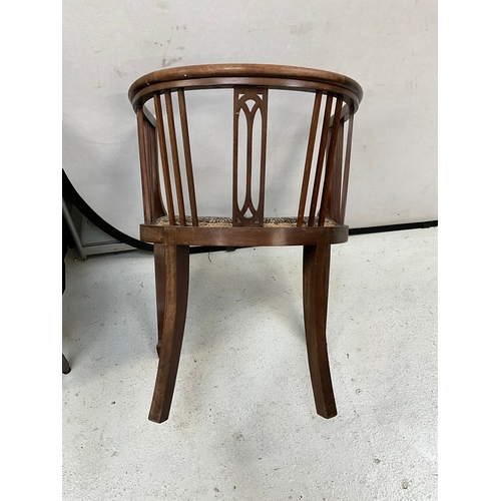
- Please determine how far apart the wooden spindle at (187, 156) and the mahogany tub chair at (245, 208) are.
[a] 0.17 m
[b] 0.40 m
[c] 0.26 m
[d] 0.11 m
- [a]
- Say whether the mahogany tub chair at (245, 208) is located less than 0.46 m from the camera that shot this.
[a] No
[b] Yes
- [a]
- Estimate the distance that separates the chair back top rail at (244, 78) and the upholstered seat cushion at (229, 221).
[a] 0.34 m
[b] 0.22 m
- [a]
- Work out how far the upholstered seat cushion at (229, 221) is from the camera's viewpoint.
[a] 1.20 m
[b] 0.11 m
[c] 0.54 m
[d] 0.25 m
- [a]
